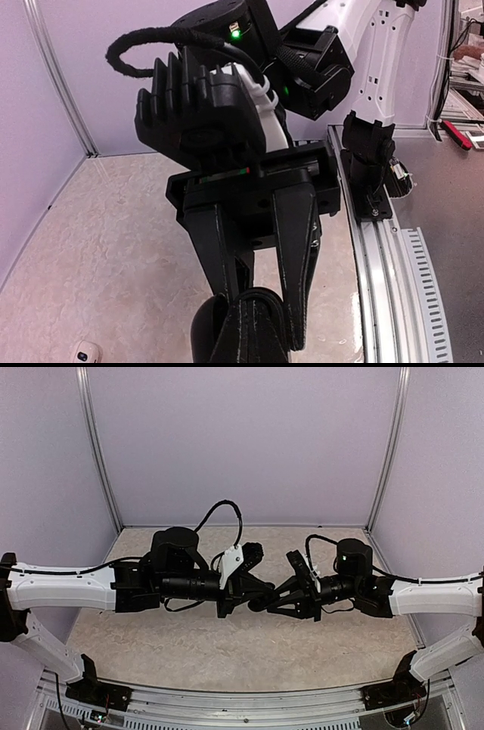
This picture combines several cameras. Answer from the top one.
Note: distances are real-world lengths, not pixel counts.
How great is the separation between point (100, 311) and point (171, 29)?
437 mm

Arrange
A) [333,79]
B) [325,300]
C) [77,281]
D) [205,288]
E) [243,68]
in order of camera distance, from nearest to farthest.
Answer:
[243,68], [333,79], [325,300], [205,288], [77,281]

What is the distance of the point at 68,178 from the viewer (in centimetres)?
67.4

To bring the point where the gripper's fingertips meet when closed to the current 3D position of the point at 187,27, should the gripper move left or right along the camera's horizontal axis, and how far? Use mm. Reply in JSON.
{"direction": "left", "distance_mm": 35}

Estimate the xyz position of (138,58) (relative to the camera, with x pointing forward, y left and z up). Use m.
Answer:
(0.583, 0.259, 0.307)

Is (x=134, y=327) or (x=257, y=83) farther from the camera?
(x=134, y=327)

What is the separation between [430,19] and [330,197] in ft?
1.955

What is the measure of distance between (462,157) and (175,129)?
2.287 ft

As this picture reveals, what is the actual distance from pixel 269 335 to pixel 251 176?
0.275 ft

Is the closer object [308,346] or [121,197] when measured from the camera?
[308,346]

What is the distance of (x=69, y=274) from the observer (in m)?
0.419

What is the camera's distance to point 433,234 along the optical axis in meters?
0.375

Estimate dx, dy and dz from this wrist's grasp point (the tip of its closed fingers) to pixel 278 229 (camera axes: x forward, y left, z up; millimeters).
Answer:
(27, -15, 29)

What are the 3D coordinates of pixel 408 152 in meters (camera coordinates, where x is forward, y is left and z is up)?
(0.540, -0.388, 0.071)

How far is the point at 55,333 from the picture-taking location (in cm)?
32.5

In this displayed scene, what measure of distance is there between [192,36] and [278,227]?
0.290 feet

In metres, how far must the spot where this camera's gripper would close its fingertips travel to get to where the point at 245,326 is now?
0.017

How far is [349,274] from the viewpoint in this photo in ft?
1.183

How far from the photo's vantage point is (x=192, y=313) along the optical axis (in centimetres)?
35.0

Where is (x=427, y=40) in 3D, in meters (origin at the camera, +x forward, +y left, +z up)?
(0.455, -0.427, 0.328)

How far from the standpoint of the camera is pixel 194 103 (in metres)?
0.074

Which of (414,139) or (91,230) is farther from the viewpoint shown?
(414,139)

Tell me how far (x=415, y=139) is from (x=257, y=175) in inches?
24.37

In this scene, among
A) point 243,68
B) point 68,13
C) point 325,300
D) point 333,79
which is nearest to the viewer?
point 243,68

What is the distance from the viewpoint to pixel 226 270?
4.79 inches

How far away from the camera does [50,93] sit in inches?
23.79

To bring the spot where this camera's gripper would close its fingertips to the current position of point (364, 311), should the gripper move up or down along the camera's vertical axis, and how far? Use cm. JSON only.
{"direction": "down", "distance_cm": 12.7}
